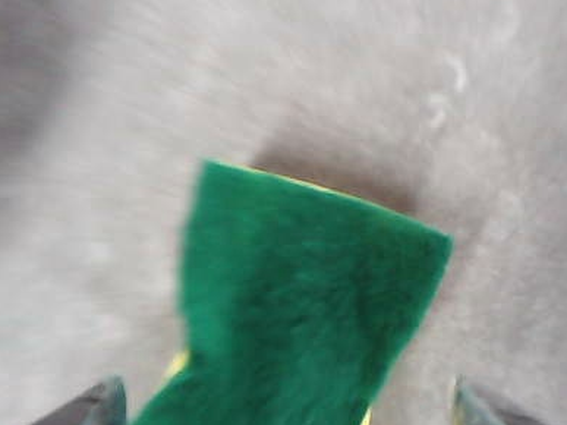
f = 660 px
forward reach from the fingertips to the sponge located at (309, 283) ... 4 cm.
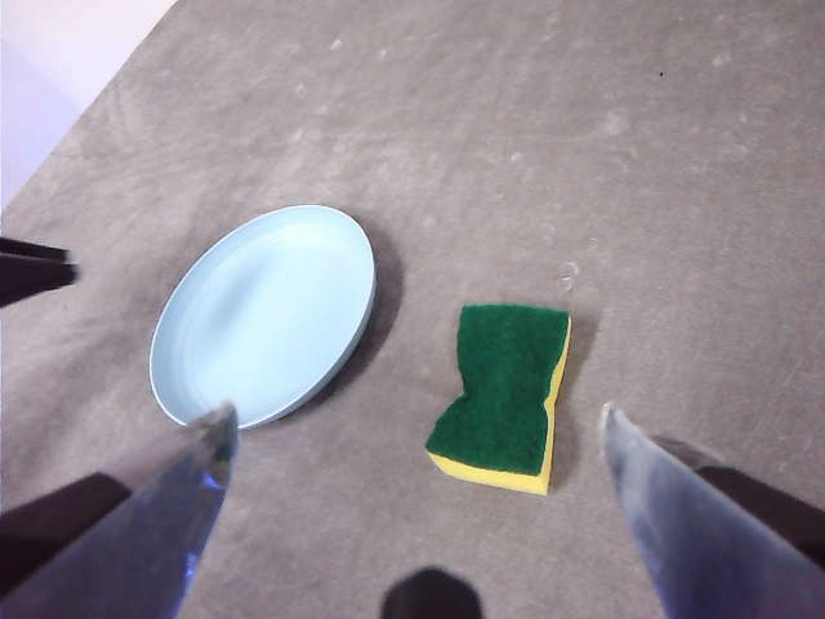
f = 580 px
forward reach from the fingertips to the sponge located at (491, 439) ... 15 cm.
